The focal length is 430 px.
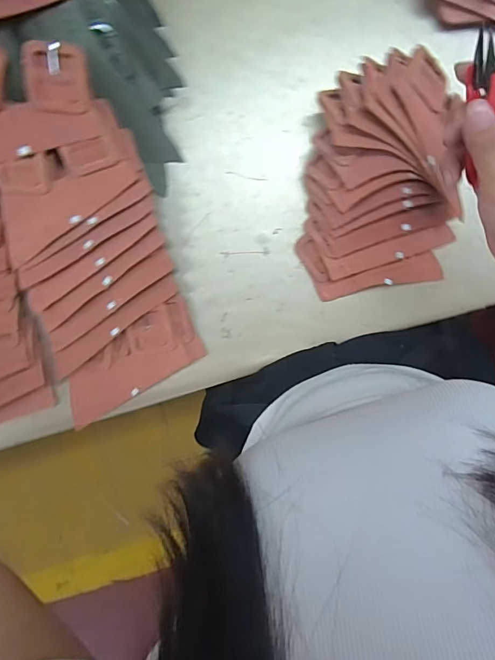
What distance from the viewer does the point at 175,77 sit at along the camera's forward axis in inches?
16.44

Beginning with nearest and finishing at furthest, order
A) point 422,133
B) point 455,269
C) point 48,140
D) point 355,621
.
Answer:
point 355,621
point 422,133
point 48,140
point 455,269

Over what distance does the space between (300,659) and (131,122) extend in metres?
0.422

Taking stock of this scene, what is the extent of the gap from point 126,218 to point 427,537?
36.3 centimetres

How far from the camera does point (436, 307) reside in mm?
448

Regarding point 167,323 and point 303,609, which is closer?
point 303,609

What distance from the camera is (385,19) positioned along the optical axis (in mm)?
394

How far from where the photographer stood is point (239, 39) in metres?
0.412

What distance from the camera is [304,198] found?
0.433 m

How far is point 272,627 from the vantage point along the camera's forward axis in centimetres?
19.9

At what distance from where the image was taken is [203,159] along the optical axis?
441 mm

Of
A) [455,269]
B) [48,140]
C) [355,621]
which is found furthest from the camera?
[455,269]

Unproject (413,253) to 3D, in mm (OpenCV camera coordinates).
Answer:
(172, -80, 418)

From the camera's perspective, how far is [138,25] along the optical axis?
39.0 cm

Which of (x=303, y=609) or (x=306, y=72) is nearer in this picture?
(x=303, y=609)

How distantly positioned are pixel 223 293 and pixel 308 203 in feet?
0.426

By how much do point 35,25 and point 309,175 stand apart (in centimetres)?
25.2

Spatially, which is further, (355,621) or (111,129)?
(111,129)

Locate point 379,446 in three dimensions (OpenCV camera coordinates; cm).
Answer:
(7.7, 6.7, 24.3)

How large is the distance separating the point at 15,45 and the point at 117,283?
0.208m

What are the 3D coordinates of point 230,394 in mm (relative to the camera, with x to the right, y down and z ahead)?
(-15, 71, 494)

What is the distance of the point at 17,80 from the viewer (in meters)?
0.372

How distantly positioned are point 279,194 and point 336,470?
0.977 ft
